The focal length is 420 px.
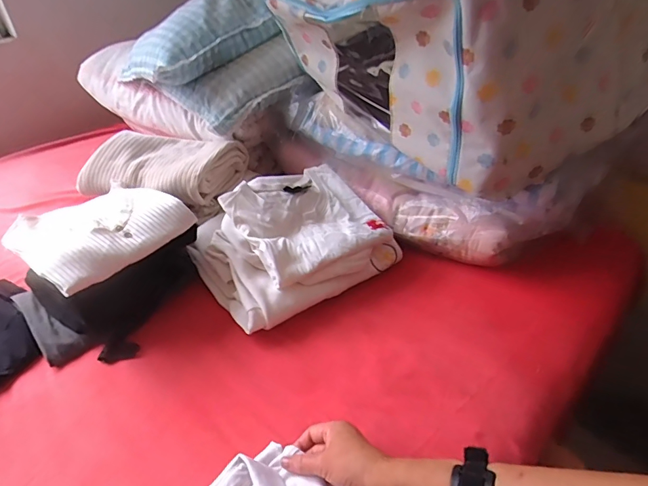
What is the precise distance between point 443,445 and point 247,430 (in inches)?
9.82

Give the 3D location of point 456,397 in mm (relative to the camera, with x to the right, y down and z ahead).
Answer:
(177, 209, 593)

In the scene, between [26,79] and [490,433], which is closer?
[490,433]

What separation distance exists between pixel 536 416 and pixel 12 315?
77.4 cm

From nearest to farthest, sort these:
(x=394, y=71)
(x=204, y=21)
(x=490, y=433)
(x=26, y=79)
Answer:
(x=490, y=433)
(x=394, y=71)
(x=204, y=21)
(x=26, y=79)

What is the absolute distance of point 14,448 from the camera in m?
0.508

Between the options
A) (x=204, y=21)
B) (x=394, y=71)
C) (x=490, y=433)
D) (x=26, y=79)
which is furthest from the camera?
(x=26, y=79)

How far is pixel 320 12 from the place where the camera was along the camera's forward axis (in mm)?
614

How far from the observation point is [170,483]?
0.492 meters

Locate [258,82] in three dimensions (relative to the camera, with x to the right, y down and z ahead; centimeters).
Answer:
(-13.2, -31.8, 82.8)

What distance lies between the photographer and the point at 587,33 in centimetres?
57.5

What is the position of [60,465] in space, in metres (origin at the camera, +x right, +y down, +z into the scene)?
(-0.324, 0.273, 0.495)

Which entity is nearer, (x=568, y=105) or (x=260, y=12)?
(x=568, y=105)

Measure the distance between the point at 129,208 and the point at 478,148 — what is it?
52.6 centimetres

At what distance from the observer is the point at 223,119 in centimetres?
78.6

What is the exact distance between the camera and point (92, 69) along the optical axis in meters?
1.054

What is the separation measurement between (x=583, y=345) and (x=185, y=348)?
60.1 cm

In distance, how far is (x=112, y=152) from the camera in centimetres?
80.8

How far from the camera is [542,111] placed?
1.907 feet

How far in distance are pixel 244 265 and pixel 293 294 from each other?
0.305 ft

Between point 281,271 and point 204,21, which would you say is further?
point 204,21

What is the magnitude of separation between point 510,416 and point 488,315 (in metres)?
0.166

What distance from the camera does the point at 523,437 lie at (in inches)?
22.09
